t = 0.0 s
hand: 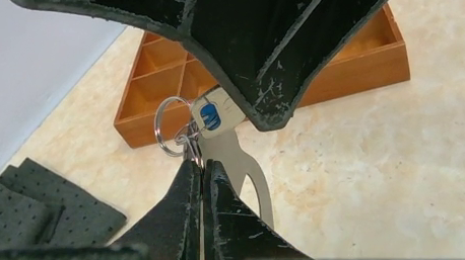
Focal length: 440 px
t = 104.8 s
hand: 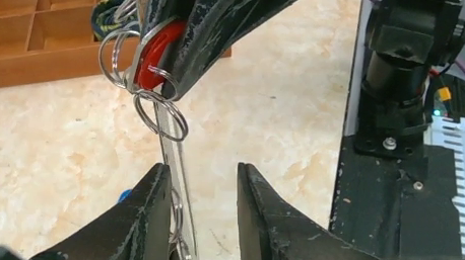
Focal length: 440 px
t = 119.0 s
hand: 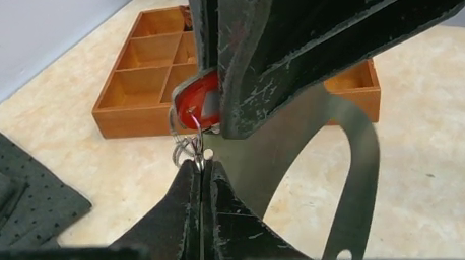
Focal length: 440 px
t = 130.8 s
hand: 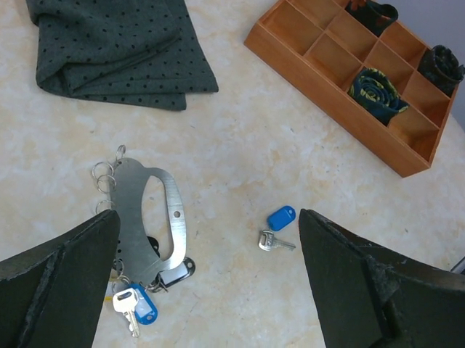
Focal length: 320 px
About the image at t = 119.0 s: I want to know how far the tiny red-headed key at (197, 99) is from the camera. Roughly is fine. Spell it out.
Five inches.
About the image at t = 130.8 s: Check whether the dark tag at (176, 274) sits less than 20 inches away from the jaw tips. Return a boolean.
True
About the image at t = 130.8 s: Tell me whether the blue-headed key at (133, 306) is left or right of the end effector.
Left.
